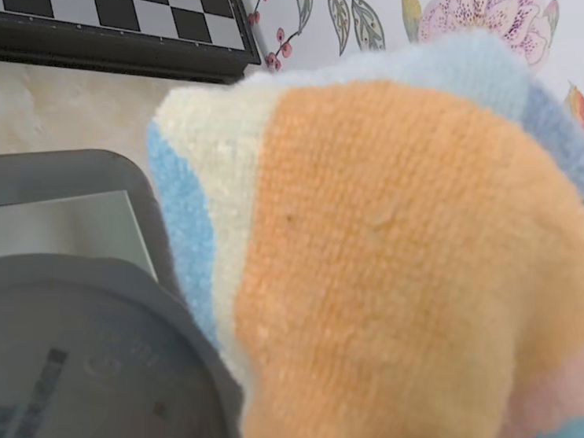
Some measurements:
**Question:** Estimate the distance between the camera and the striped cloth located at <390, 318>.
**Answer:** 0.065 m

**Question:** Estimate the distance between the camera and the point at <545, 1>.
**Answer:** 0.387 m

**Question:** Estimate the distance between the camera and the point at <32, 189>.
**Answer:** 0.157 m

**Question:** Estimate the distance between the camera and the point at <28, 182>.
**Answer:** 0.158 m

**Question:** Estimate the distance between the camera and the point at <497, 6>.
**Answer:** 0.417 m

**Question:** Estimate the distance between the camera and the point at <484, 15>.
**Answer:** 0.427 m

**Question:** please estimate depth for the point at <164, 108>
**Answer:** 0.080 m

